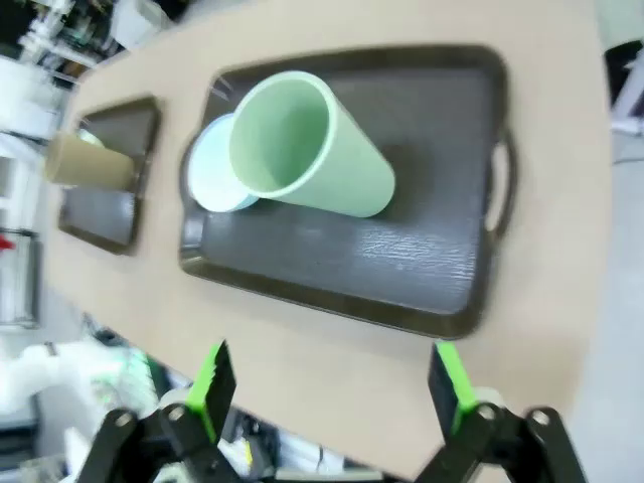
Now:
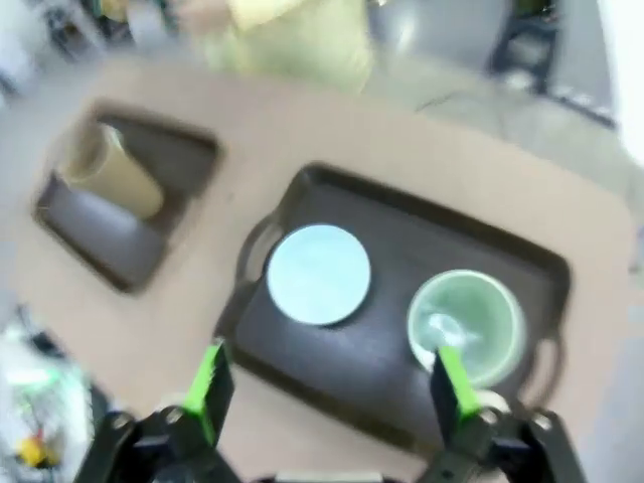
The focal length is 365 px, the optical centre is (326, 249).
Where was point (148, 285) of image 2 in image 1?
[136, 240]
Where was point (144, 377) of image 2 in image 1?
[149, 319]
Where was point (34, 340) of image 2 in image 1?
[96, 335]
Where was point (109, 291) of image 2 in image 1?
[116, 259]
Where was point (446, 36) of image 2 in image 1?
out of view
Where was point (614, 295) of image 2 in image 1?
[582, 74]
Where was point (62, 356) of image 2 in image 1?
[121, 342]
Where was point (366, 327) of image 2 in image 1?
hidden
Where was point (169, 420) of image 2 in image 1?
on the gripper
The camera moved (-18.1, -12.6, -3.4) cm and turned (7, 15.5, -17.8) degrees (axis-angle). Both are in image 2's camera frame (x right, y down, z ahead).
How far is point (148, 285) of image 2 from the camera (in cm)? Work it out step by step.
Match in image 1: (136, 240)
Lens distortion: too large to triangulate
Estimated depth ≈ 49.7 cm
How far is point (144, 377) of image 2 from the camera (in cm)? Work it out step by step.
Match in image 1: (149, 319)
Lens distortion: too large to triangulate
Estimated depth ≈ 45.5 cm
